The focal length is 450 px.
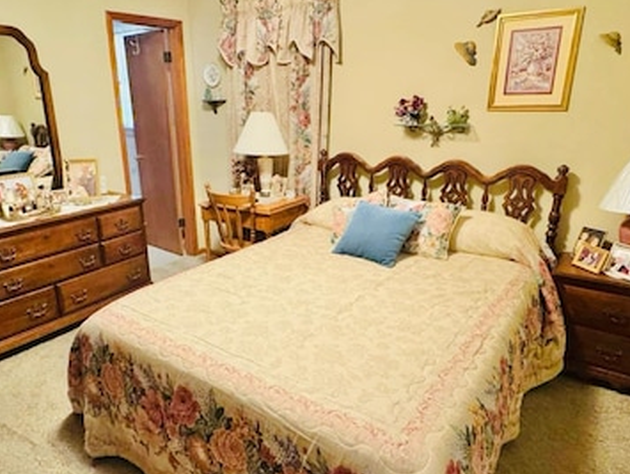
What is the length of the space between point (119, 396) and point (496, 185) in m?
2.44

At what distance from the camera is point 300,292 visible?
2.05 m

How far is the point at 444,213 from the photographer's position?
2638 millimetres

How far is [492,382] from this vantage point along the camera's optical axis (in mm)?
1532

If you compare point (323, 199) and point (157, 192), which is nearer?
point (323, 199)

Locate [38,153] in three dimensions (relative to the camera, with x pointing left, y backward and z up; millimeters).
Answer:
(1930, -2969, 575)

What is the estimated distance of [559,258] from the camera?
2703 millimetres

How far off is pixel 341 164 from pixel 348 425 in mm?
2390

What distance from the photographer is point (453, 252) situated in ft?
8.61

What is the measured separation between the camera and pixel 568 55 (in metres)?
2.56

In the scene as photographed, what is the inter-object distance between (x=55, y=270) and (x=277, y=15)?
237cm

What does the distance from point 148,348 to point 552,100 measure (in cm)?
250

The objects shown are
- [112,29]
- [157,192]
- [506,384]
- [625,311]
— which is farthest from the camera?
[157,192]

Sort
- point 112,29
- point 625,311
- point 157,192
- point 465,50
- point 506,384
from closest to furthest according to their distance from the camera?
point 506,384 → point 625,311 → point 465,50 → point 112,29 → point 157,192

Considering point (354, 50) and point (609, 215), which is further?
point (354, 50)

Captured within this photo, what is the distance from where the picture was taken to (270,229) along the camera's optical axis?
3.29 meters

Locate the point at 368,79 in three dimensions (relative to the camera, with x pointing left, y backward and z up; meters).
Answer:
(-0.35, -3.15, 1.09)

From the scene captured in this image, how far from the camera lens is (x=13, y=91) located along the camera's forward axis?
2812 millimetres

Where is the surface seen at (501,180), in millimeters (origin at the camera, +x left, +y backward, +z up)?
(-1122, -2857, 344)

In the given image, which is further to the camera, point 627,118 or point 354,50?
point 354,50

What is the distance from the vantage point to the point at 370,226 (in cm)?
256

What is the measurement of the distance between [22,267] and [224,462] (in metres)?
1.89

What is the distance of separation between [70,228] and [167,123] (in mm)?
1637
